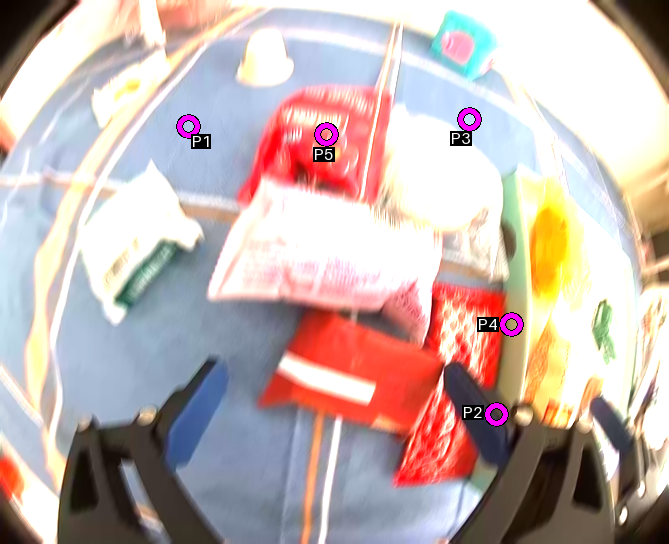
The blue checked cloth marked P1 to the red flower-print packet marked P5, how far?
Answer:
Just about 120mm.
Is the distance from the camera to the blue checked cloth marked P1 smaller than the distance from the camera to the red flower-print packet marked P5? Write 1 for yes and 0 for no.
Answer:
0
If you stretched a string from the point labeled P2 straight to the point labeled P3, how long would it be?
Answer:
Straight line: 238mm.
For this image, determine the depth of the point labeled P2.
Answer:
It's roughly 64mm from the lens.
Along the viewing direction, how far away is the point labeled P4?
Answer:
Close to 129mm.
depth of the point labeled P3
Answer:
176mm, roughly.
